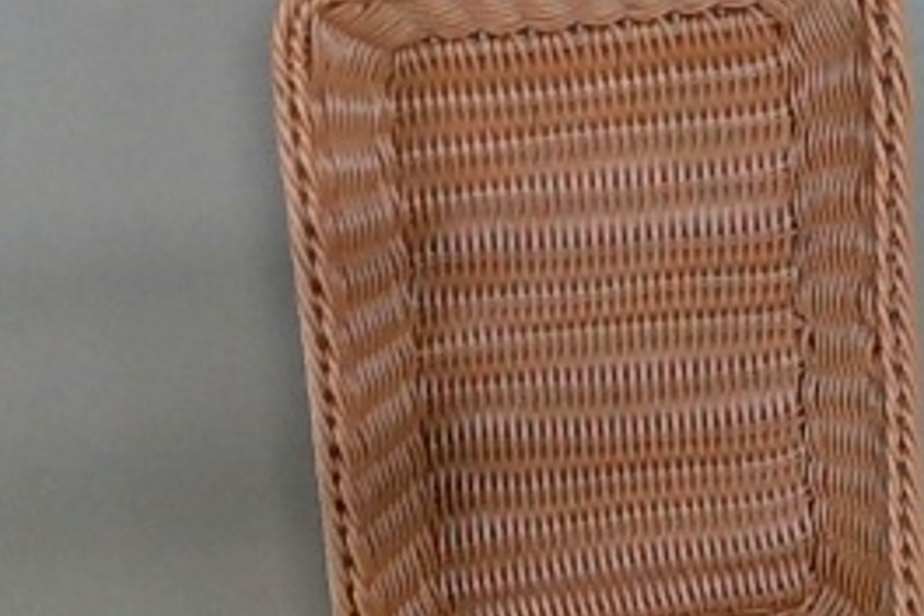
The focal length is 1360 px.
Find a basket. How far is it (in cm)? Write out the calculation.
Pixel: (600, 166)
Edges: (309, 371), (912, 323)
Apparent span = √((912 − 309)² + (371 − 323)²) = 605 px
True span ≈ 24.2 cm
Depth = focal length × true span ÷ apparent span = 1360 × 24.2 ÷ 605 = 54.4 cm
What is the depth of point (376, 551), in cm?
57.4
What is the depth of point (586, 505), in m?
0.613
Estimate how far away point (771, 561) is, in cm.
61.7
